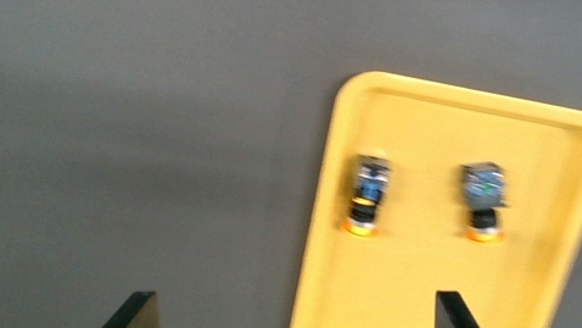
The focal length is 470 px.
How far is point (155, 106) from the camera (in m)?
0.474
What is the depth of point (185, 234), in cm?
51.0
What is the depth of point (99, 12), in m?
0.452
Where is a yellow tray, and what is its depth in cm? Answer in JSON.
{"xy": [362, 322], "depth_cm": 53.0}
